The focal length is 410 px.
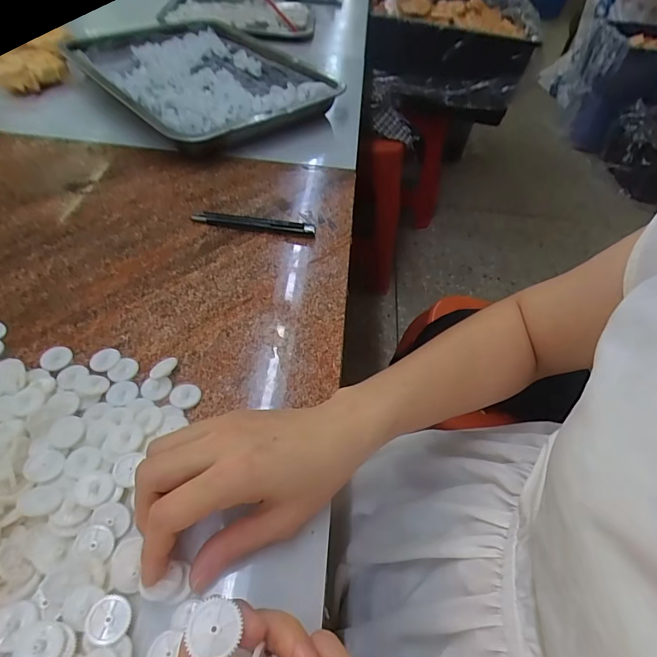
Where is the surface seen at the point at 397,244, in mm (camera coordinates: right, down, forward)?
(271, -330, 1628)

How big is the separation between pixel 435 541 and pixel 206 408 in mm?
192

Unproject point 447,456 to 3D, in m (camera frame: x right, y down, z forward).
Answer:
(0.103, 0.111, 0.361)

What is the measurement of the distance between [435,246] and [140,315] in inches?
57.21

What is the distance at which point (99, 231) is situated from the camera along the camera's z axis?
43.2 centimetres

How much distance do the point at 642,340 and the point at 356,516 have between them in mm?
281

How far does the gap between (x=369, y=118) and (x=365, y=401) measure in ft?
3.31

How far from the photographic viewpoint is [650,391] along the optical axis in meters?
0.18

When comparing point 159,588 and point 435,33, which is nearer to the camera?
point 159,588

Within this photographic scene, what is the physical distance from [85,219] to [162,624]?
1.274ft

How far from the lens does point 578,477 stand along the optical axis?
18.9cm

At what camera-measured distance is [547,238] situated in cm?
189.2

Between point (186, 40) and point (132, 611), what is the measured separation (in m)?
0.85

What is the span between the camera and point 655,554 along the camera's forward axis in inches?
6.02

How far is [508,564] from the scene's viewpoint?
25.8cm

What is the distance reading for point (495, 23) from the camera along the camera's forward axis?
1221 millimetres

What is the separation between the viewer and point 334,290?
1.313 ft

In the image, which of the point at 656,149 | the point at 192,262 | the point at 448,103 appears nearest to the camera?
the point at 192,262

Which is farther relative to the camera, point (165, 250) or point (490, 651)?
point (165, 250)

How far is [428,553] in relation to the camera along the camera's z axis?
29.3cm

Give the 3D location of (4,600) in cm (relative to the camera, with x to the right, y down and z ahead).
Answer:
(-16.9, 14.2, 21.6)

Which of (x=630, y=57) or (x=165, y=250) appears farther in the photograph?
(x=630, y=57)

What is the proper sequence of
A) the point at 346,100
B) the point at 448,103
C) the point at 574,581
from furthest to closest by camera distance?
the point at 448,103, the point at 346,100, the point at 574,581
